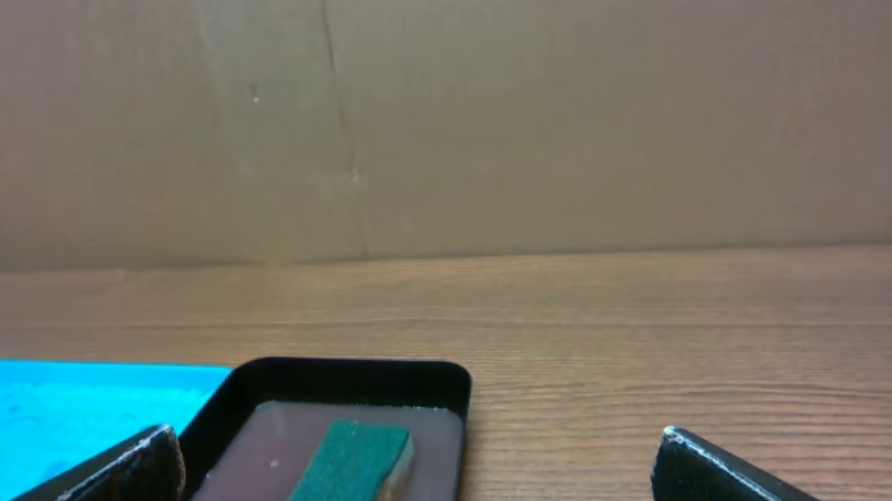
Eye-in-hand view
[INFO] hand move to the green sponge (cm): left 4.3; down 16.0; forward 12.5
